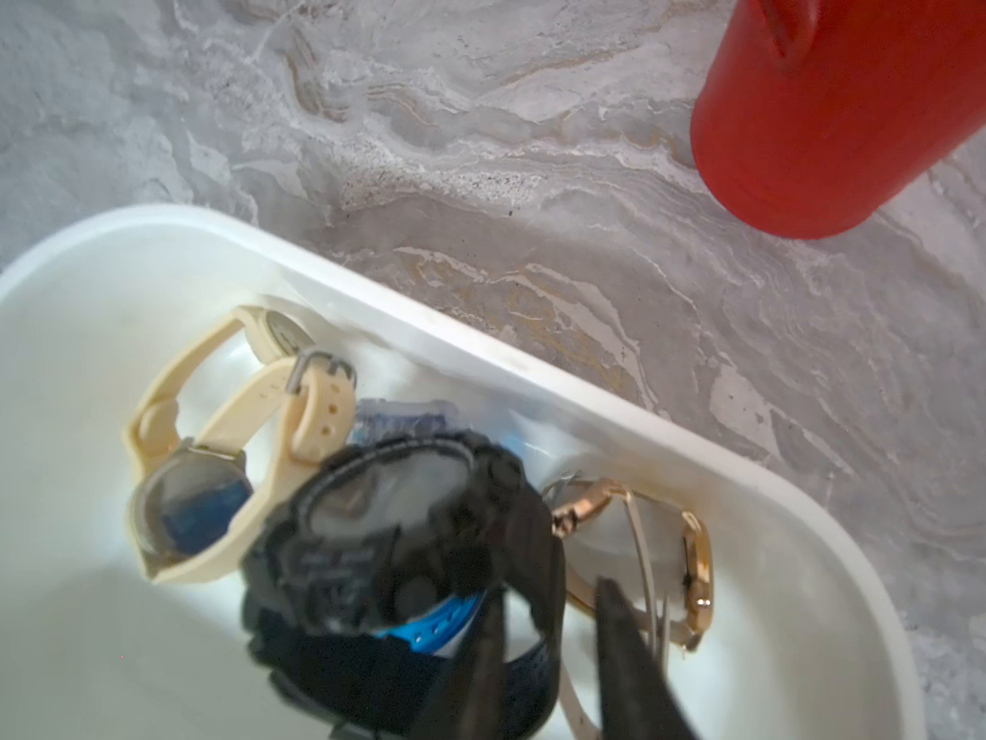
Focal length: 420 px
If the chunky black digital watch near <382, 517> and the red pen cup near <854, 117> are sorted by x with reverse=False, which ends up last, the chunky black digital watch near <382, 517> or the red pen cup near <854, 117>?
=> The red pen cup
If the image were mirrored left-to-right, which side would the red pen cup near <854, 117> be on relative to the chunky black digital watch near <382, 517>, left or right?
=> Left
